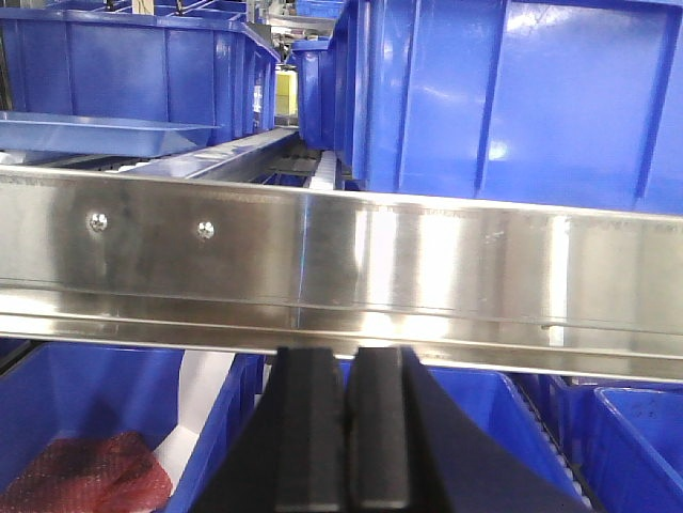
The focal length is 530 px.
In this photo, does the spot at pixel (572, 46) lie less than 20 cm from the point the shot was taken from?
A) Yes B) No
B
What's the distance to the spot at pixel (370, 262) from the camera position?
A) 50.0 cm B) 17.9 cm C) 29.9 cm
C
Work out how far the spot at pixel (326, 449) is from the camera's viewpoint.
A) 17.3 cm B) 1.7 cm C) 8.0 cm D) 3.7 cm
C
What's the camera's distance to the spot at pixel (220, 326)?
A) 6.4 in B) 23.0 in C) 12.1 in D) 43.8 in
C
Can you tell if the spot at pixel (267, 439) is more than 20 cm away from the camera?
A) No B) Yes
A
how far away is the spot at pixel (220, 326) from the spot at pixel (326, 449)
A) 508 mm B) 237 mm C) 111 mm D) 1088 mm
B
